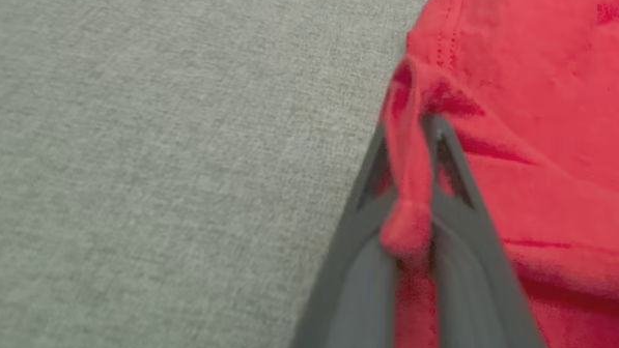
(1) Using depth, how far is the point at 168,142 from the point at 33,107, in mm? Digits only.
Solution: 41
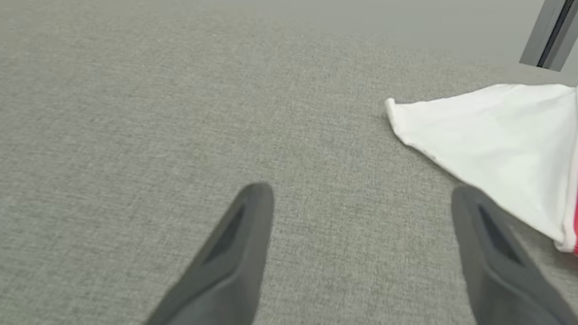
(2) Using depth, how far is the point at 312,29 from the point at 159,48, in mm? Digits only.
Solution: 126
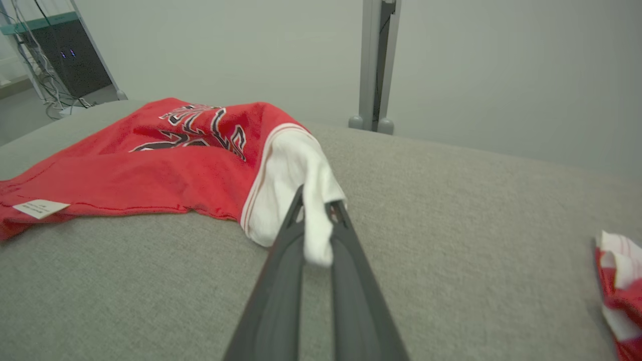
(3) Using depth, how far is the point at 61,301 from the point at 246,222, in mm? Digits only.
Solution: 142
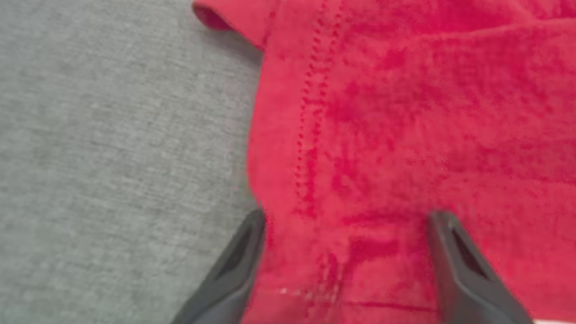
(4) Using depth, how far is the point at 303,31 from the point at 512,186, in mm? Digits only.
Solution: 73
